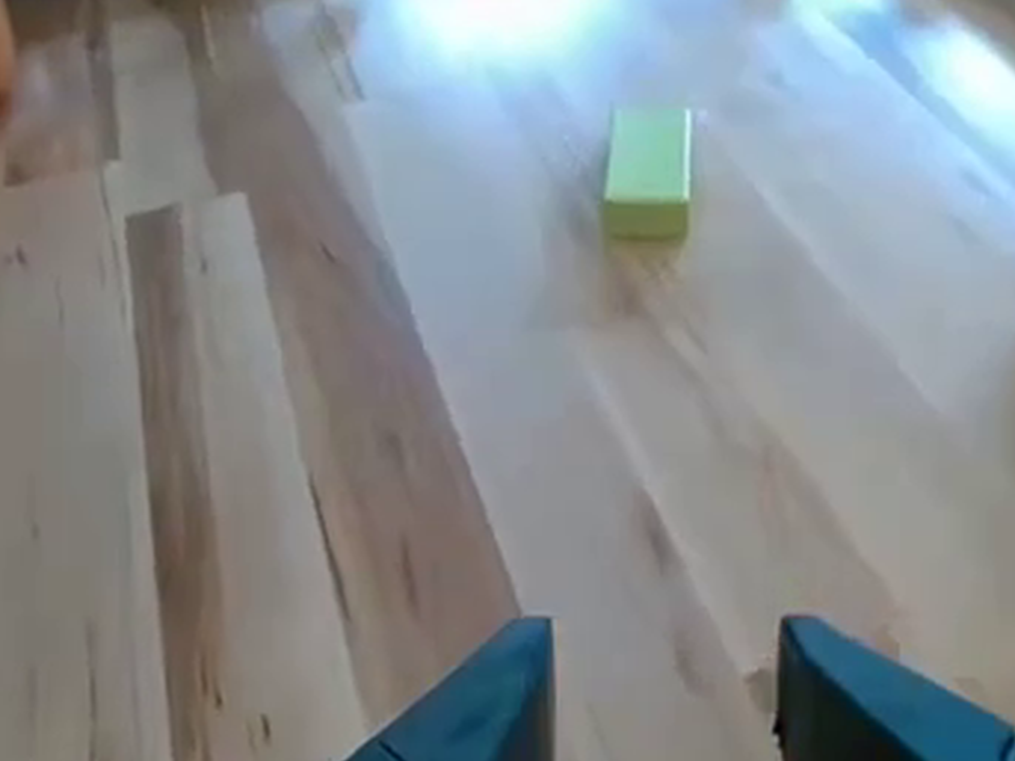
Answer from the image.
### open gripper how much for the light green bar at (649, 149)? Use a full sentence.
To fit around the light green bar at (649, 149), the fingers should spread 2.9 centimeters.

